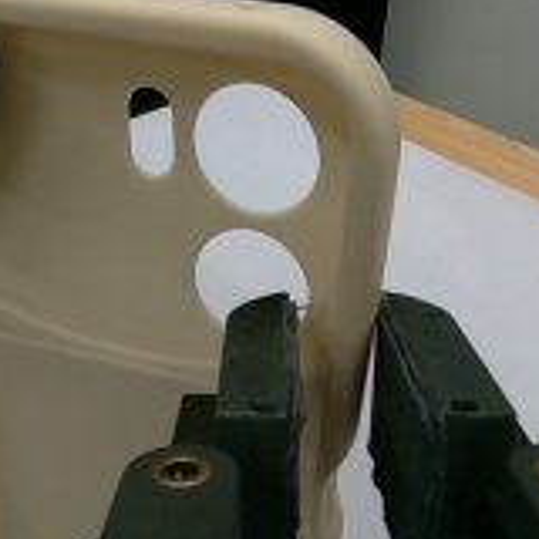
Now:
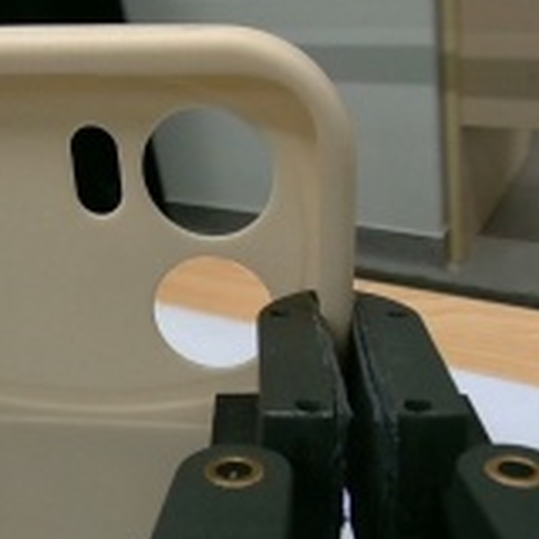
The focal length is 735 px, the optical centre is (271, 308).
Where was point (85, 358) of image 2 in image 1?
moved
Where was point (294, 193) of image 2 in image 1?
moved
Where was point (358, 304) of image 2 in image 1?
on the gripper
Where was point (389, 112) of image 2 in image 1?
out of view
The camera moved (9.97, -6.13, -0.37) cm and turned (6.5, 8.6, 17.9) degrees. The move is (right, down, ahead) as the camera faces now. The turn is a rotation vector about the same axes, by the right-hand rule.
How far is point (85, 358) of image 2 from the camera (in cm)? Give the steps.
In image 1: it moved, so can't triangulate
Depth by eye ≈ 10.3 cm
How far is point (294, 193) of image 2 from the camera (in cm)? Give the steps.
In image 1: it moved, so can't triangulate
Depth by eye ≈ 9.0 cm
